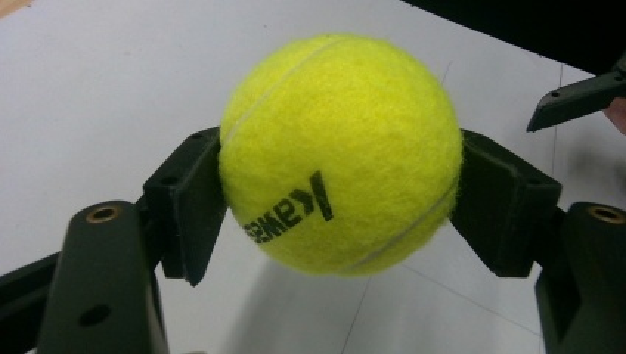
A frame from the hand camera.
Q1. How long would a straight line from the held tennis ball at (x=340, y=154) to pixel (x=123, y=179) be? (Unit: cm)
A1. 15.0 cm

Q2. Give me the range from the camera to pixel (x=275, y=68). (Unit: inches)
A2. 3.2 in

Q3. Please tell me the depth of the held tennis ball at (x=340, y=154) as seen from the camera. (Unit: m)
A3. 0.074 m

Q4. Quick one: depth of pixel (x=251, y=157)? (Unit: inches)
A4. 3.2 in

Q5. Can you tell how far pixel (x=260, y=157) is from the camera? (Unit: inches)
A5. 3.2 in

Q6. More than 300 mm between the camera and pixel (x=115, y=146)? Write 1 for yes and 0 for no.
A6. 0

